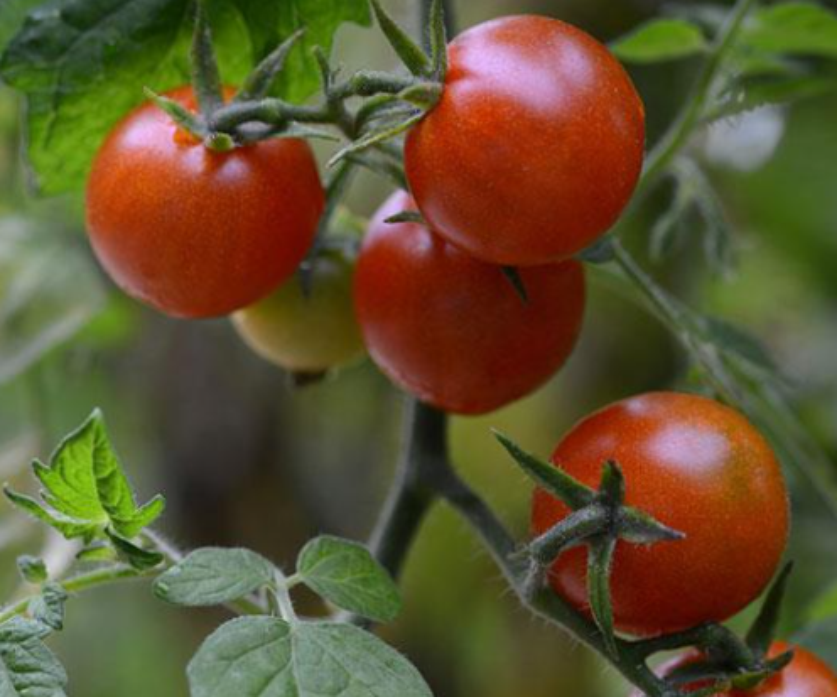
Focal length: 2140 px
which one closer to camera, the ripe red tomato located at (684, 497) or the unripe green tomato located at (306, 319)? Answer in a sentence. Answer: The closer one is the ripe red tomato.
Determine the physical width of the ripe red tomato located at (684, 497). Measure in m. Tell me briefly. Answer: About 0.030 meters.
How much is the width of the unripe green tomato located at (306, 319)? Measure in m. Answer in a sentence. Answer: I'd say 0.016 meters.
Could you tell me how long the tomato calyx located at (588, 530) is in the real world? Measure in m. Tell me briefly. Answer: Maybe 0.028 meters.
Please tell me the depth of the green sepal located at (603, 588) as seen from the camera. Measure in m. Tell me briefly. Answer: Roughly 0.240 meters.
